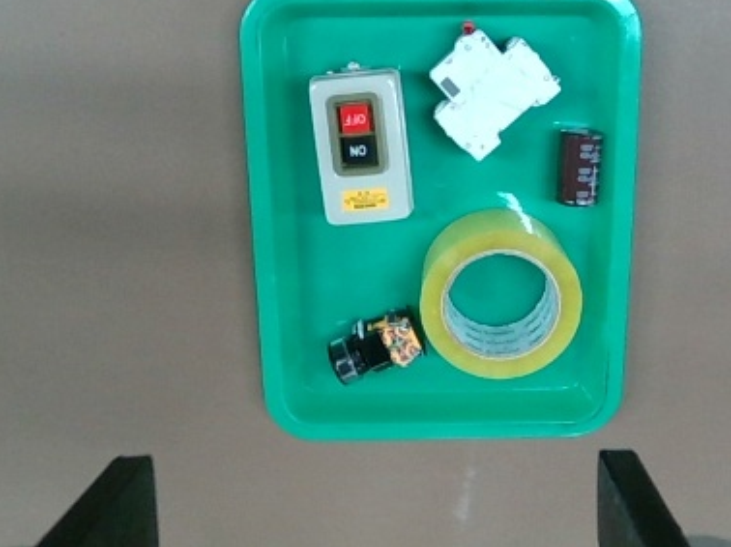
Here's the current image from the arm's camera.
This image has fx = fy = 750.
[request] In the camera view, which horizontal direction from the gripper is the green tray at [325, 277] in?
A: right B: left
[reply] B
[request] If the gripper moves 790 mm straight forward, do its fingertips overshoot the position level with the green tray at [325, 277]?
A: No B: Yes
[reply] B
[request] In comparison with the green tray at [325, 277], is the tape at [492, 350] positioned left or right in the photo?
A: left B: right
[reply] B
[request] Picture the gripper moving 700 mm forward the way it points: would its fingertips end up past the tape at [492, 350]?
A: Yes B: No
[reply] A
